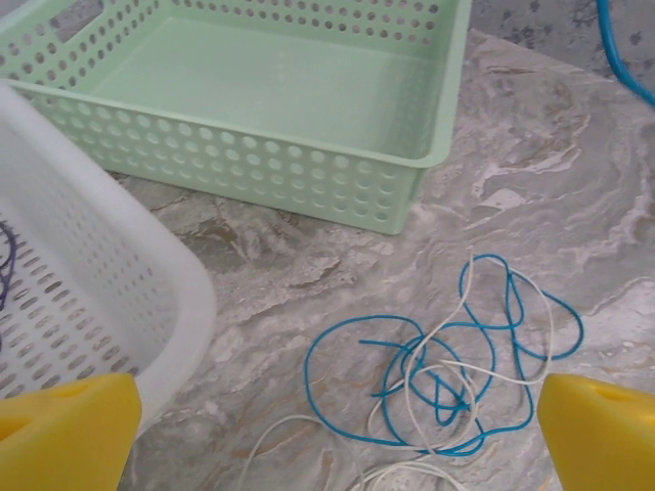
Input: Horizontally in the photo, is the path from the white basket @ (110, 296) to the teal basket @ (310, 107) to the right or to the left?
Output: right
Input: The teal basket @ (310, 107) is where the white basket @ (110, 296) needs to go. Does it have to move closer to the camera or farther from the camera?
Output: farther
Input: To get the white basket @ (110, 296) onto the teal basket @ (310, 107), is the required image direction down or up?
Output: up
